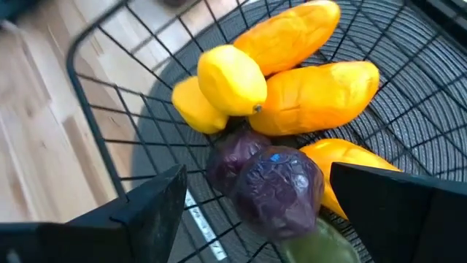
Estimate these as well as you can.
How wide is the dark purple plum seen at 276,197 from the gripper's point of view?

Somewhere near 0.053 m.

